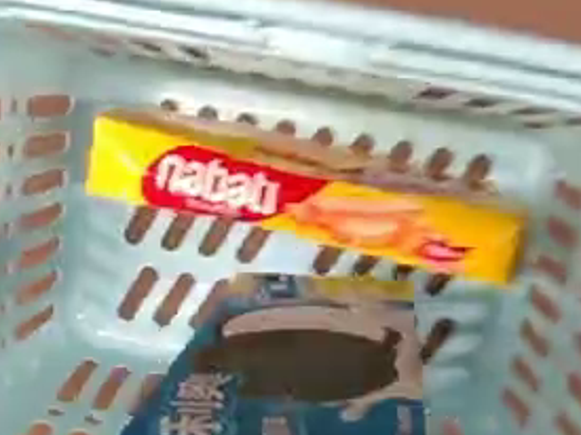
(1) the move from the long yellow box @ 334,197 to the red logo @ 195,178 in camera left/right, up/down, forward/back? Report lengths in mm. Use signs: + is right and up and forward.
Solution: [-62, 9, 2]
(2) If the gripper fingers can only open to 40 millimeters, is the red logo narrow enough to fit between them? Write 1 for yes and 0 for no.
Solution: 1
